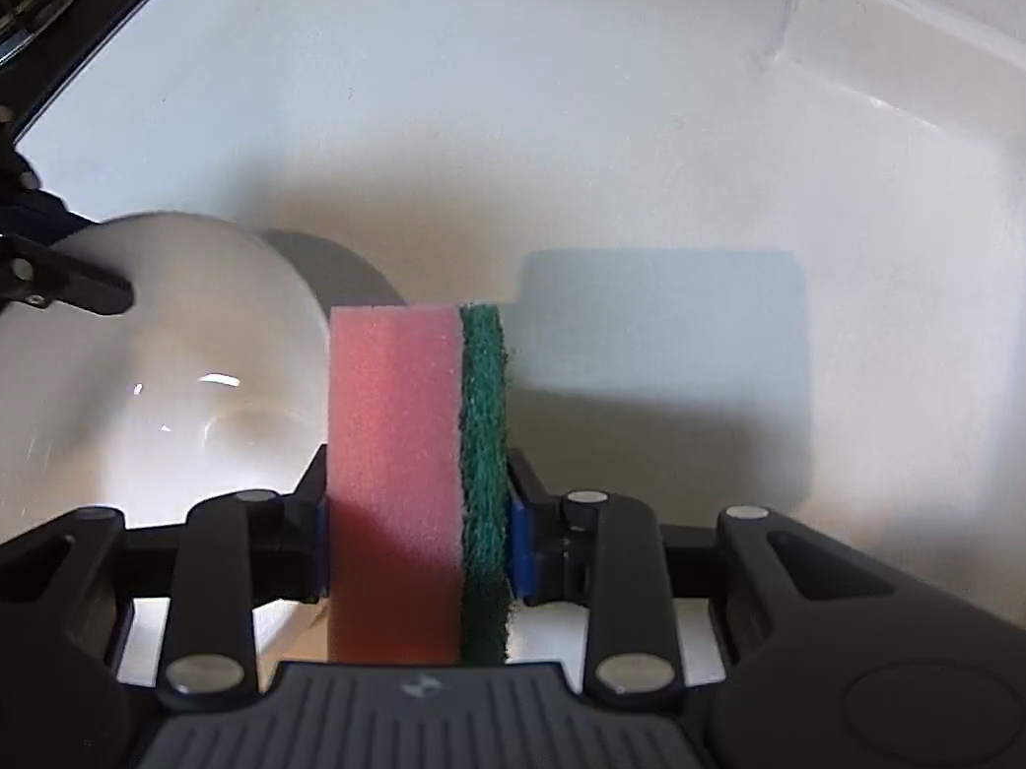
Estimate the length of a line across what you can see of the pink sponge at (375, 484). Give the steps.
Real span ≈ 2.1 cm
Opposite edges: (327, 484), (460, 484)
Apparent span = 460 - 327 = 133 px
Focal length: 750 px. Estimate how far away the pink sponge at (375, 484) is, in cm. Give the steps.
Distance from the camera = focal length × real span / apparent span = 750 × 2.1 / 133 = 11.8 cm
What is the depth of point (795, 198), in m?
0.261
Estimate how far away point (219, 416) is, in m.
0.230
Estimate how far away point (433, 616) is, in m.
0.107
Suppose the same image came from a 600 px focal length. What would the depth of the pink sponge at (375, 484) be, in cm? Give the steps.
Distance from the camera = focal length × real span / apparent span = 600 × 2.1 / 133 = 9.5 cm
